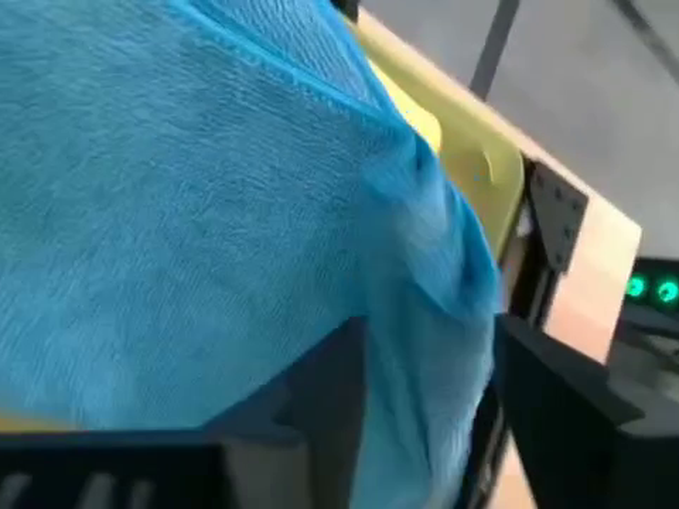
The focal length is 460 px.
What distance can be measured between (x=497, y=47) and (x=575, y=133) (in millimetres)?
430

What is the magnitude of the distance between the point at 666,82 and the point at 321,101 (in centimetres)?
220.3

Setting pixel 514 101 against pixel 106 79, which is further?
pixel 514 101

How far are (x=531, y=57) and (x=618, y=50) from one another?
48.7 cm

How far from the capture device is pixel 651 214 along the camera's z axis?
1.735 meters

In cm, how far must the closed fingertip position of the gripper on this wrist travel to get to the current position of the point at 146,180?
9.2

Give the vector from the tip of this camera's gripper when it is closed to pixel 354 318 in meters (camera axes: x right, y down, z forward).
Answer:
(-0.019, -0.005, -0.006)

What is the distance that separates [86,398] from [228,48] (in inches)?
4.29

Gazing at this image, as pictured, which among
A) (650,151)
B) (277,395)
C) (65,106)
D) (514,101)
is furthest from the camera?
(650,151)

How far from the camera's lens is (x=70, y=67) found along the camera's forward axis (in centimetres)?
12.6

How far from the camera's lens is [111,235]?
0.138 m

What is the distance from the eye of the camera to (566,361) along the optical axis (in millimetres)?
75

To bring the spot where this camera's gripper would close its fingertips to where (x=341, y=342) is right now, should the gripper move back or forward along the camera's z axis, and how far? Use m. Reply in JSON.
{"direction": "back", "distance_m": 0.020}

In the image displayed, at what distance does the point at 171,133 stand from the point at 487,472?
283mm

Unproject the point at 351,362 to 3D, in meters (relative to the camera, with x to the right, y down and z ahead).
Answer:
(0.002, 0.019, 0.081)

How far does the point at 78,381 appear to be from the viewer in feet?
0.460

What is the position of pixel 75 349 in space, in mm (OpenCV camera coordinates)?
(-75, 27, 138)

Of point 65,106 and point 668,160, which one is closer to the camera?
point 65,106

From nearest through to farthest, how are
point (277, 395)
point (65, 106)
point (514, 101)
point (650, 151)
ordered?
point (277, 395)
point (65, 106)
point (514, 101)
point (650, 151)

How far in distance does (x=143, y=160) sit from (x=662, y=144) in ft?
7.118

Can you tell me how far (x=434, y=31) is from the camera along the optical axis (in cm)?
124.7

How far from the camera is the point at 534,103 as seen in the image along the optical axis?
141.3 centimetres

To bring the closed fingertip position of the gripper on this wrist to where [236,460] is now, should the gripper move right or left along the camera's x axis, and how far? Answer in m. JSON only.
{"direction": "left", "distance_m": 0.030}

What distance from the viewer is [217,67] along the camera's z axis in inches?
5.27

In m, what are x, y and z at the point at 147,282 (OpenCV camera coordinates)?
(-0.056, 0.008, 0.141)

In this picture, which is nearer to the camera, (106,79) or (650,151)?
(106,79)

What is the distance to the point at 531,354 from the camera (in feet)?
0.259
